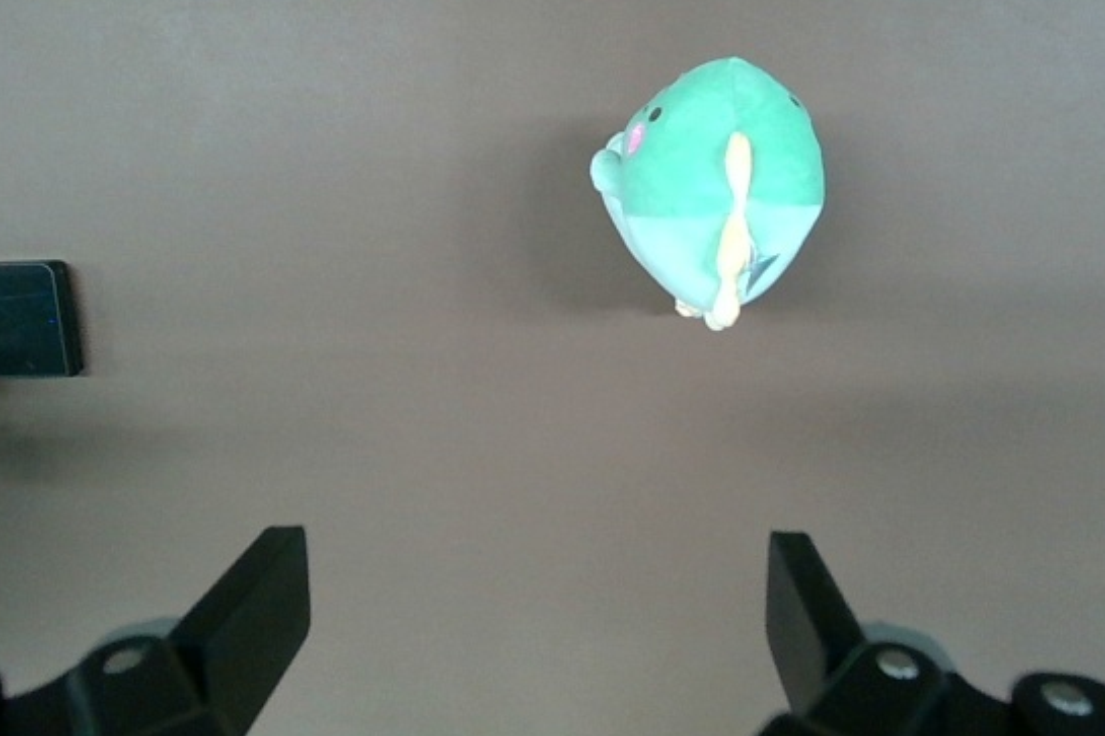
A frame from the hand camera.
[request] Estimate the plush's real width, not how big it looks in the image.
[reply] I'd estimate 11.1 cm.
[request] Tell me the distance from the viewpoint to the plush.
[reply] It's roughly 36.4 cm from the lens.
